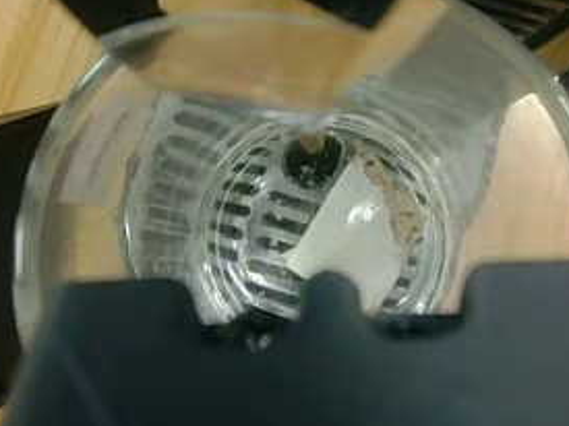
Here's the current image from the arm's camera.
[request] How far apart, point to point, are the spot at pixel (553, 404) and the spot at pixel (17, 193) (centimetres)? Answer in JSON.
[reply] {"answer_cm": 8.2}
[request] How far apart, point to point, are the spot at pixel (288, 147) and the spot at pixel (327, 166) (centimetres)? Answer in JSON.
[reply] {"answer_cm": 1.1}
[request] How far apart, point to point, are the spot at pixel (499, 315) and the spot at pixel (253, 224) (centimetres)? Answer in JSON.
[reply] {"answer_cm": 10.1}
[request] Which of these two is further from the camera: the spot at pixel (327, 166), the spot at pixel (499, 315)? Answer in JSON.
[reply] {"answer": "spot at pixel (327, 166)"}
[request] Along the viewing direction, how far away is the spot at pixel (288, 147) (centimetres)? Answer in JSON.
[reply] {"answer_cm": 15.0}
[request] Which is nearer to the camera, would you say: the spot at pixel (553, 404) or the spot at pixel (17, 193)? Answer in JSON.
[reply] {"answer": "spot at pixel (553, 404)"}
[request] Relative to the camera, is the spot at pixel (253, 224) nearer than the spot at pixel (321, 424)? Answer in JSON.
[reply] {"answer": false}
